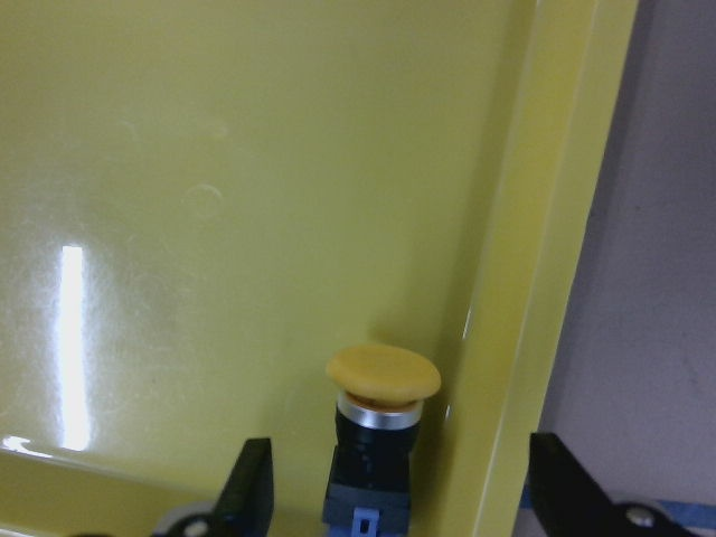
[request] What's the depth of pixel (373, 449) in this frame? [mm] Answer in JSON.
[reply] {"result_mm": 168}
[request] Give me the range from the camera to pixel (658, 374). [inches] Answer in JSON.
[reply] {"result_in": 7.9}
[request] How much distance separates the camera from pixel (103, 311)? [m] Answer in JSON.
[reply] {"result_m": 0.201}
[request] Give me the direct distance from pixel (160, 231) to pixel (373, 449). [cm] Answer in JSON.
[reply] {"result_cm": 11.2}
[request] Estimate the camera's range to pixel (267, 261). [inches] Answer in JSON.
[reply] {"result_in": 7.8}
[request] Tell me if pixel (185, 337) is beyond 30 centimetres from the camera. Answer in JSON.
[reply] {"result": false}
